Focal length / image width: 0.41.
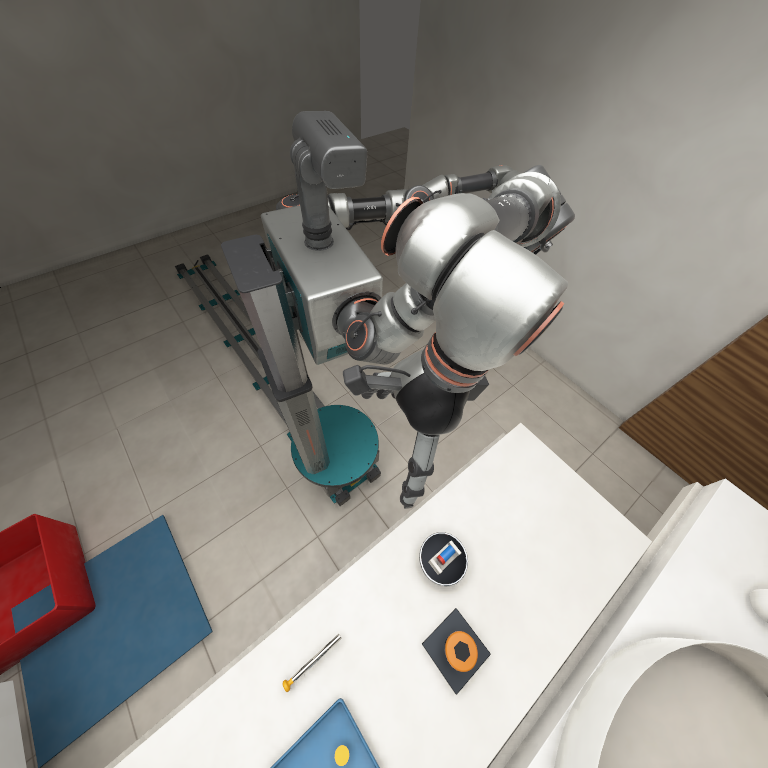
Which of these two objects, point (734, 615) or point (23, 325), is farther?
point (23, 325)

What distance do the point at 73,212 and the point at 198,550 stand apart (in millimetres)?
2662

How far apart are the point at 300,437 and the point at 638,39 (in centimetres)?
194.0

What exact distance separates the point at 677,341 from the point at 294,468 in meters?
2.049

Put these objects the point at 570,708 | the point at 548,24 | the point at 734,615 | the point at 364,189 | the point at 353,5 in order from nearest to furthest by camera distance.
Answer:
1. the point at 570,708
2. the point at 734,615
3. the point at 548,24
4. the point at 353,5
5. the point at 364,189

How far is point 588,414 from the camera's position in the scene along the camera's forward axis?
84.05 inches

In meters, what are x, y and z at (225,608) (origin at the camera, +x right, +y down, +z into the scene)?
(-0.699, 0.990, 1.497)

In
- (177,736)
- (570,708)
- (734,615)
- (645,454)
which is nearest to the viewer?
(177,736)

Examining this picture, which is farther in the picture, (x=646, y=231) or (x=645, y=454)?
(x=645, y=454)

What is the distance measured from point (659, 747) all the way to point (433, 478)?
123.3cm

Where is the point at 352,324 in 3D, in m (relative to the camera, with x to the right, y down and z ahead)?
(-0.067, -0.127, 0.725)

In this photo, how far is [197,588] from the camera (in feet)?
5.034

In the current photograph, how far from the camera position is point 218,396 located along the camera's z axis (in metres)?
2.097

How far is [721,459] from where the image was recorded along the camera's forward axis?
67.07 inches

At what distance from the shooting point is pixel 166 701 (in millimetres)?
1323

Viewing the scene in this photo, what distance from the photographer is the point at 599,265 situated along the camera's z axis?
1769mm

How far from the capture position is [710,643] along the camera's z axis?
723 mm

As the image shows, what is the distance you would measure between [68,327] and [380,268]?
2.291 metres

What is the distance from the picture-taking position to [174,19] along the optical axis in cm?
219.5

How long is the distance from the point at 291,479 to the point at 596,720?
149.5 centimetres

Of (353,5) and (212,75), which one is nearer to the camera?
(212,75)

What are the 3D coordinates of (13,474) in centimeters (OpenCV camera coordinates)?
(-194.5, 47.5, 178.3)

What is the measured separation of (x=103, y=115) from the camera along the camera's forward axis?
2284 millimetres
